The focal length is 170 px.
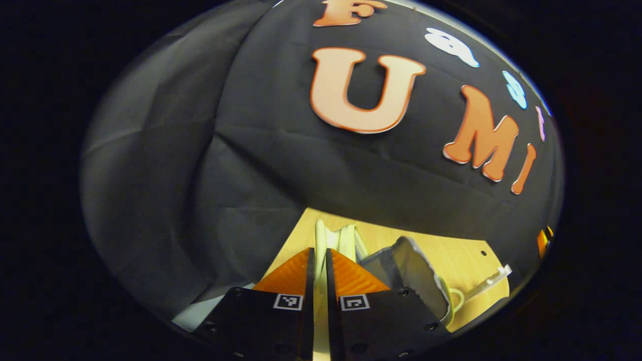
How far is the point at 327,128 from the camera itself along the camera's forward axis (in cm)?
51.4

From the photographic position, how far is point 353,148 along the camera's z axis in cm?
52.6

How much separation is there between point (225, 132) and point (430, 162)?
2.541 feet

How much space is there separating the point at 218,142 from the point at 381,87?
627 millimetres

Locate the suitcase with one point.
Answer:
[402, 266]

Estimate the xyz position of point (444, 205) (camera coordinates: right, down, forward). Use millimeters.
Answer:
(530, 120, 540)

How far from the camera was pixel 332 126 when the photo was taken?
0.51 m

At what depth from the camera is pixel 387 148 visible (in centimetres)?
49.3

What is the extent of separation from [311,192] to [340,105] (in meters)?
0.40

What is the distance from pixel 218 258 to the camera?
1.966 feet

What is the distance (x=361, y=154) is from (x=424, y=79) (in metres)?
0.39

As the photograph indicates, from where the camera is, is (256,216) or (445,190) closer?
(445,190)

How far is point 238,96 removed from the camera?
49.5 centimetres

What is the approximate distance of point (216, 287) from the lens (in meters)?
0.56

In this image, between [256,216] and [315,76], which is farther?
[256,216]

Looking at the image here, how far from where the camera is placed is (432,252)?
0.51 metres

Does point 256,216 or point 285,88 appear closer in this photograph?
point 285,88

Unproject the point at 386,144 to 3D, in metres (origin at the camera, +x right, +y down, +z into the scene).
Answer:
(0.215, -0.132, 0.488)
